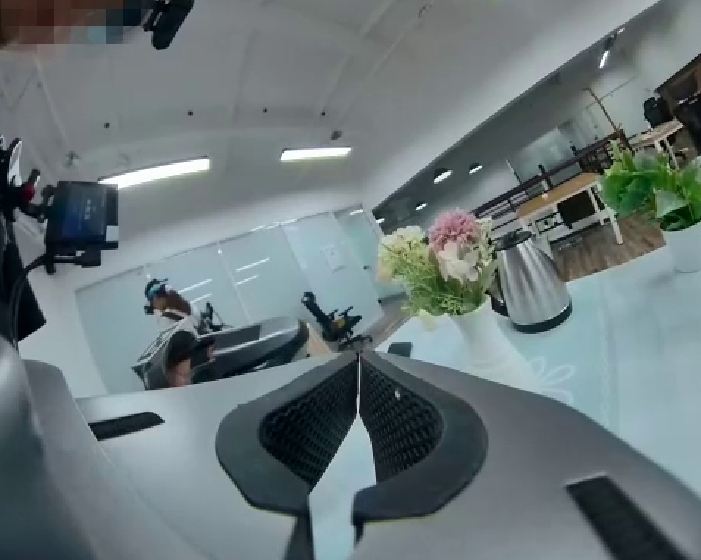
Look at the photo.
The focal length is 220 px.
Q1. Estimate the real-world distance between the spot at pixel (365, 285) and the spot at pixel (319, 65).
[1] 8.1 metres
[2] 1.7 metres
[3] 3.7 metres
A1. 3

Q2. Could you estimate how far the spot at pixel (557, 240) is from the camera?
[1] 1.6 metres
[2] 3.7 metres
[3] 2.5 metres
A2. 3

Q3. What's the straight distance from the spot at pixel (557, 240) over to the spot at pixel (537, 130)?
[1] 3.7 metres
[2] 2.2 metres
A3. 2

